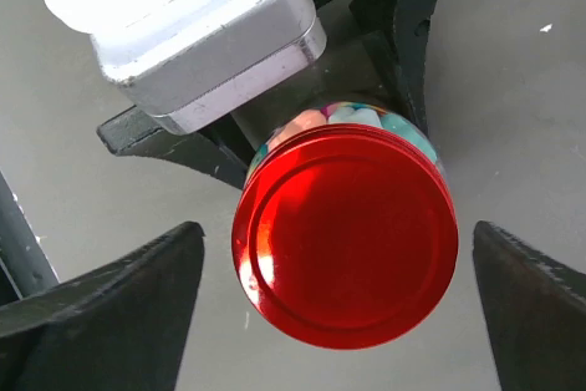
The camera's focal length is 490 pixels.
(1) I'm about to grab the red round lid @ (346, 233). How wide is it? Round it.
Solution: About 6 centimeters.
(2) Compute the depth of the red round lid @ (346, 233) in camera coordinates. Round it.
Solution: Around 13 centimeters.
